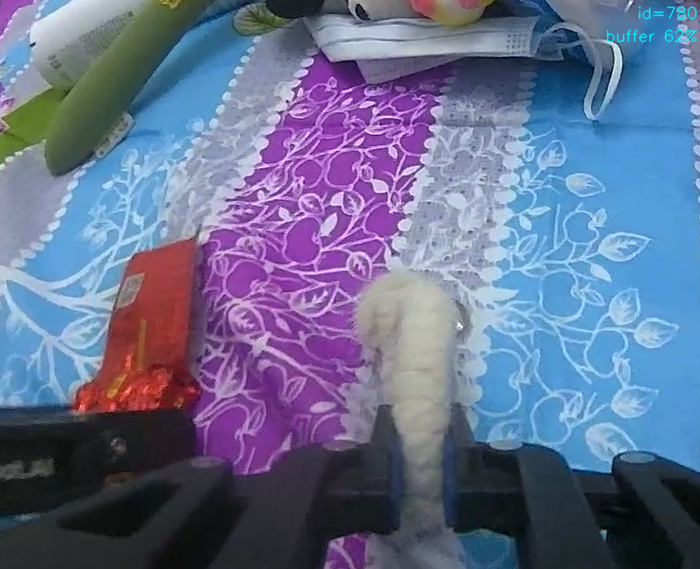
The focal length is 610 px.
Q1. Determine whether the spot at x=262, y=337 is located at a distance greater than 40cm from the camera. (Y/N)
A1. N.

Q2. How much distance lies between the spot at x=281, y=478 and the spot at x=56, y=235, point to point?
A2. 26.1cm.

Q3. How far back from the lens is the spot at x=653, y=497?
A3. 7.1cm.

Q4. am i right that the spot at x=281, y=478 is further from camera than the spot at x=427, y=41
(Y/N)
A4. N.

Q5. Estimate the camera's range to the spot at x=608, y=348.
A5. 18.2cm.

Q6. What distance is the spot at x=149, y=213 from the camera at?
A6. 28.4cm.

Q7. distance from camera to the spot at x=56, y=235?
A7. 29.7cm.

